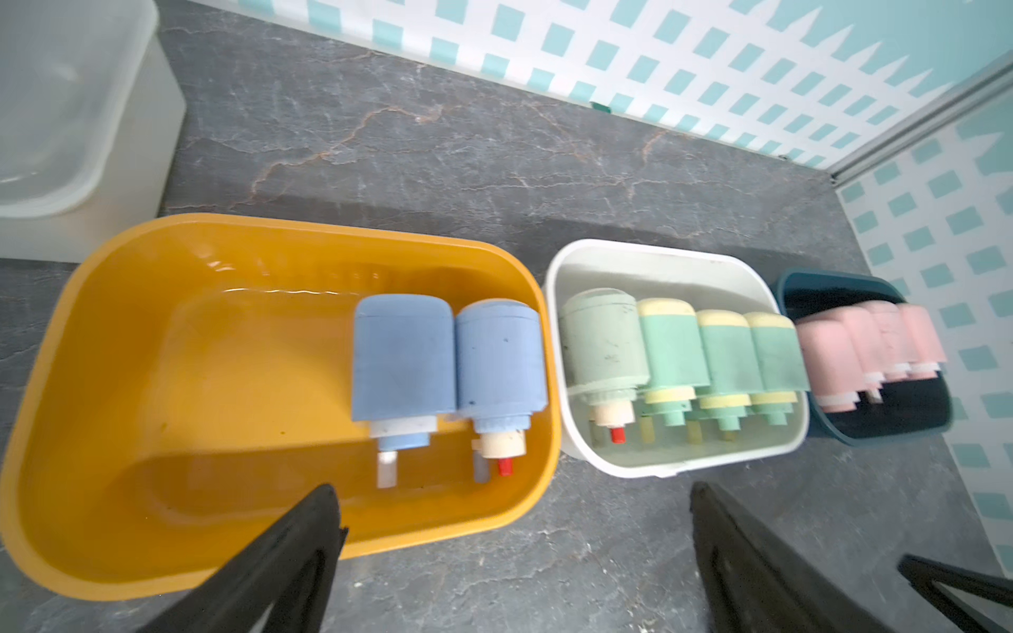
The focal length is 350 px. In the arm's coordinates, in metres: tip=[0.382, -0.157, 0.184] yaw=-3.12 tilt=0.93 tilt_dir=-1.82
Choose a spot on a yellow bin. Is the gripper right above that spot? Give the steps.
Yellow bin: pixel (165, 246)
Spot straight below the gripper: (425, 487)
Gap right in the picture: about -0.156 m
Gap up in the picture: about 0.112 m
Picture right, in the arm's axes = (cos(yaw), sin(yaw)) = (cos(-3.12), sin(-3.12)) = (-1.000, -0.022)
Picture up, in the arm's axes = (-sin(yaw), cos(yaw)) = (0.022, -1.000)
Move = gap right * picture right + gap up * picture up = -0.156 * (-1.000, -0.022) + 0.112 * (0.022, -1.000) = (0.158, -0.109) m
Goal = tip + move = (0.382, -0.157) + (0.158, -0.109) = (0.540, -0.266) m
Length of the move = sqrt(0.158^2 + (-0.109)^2) = 0.192 m
Lined up (within 0.02 m)? 0.192 >= 0.02, so no
